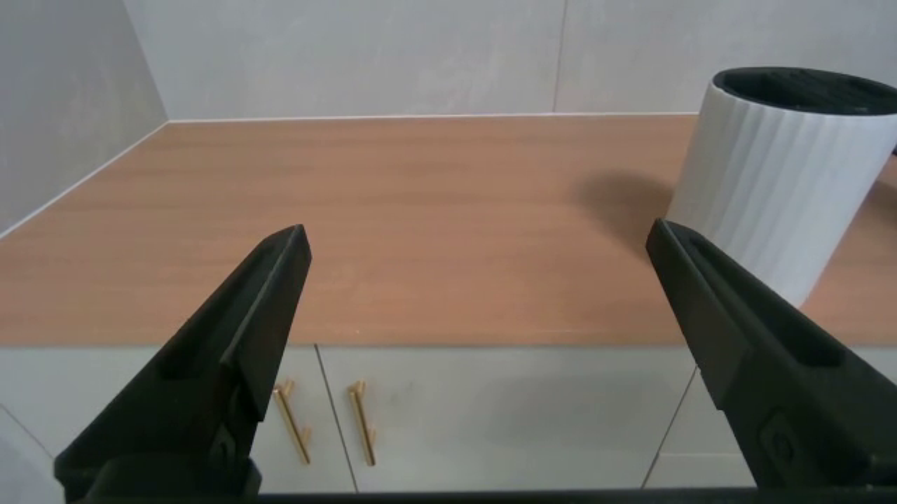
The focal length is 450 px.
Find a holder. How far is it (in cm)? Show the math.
Location: (778, 167)
Edge pixels: (699, 112), (859, 205)
Size in the image = sqrt((859 - 699)^2 + (205 - 112)^2) = 185 px
Physical size ≈ 13.7 cm
Distance = focal length * physical size / size in the image = 450 * 13.7 / 185 = 33.3 cm
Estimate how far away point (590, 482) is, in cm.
57.5
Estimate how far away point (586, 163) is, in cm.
67.4
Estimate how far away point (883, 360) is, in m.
0.416
